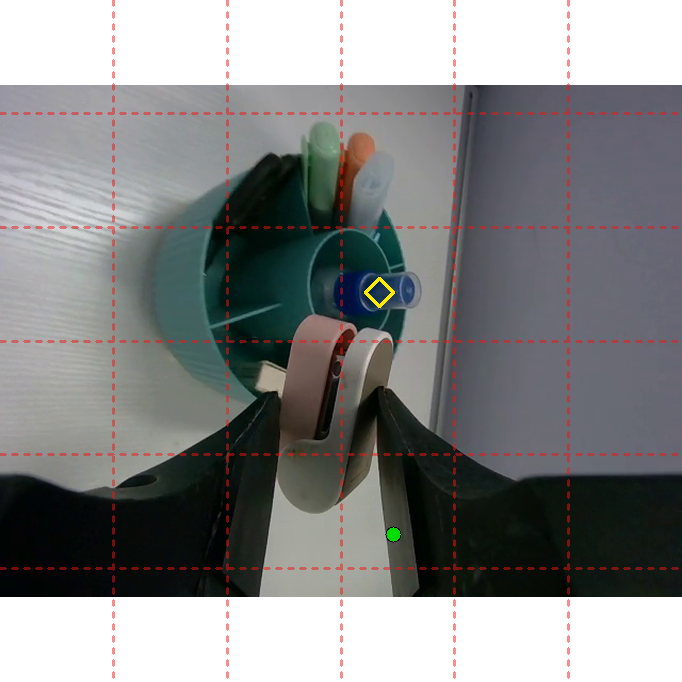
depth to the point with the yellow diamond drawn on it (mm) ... 199
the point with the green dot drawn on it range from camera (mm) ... 91
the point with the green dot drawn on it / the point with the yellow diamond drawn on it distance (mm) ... 126
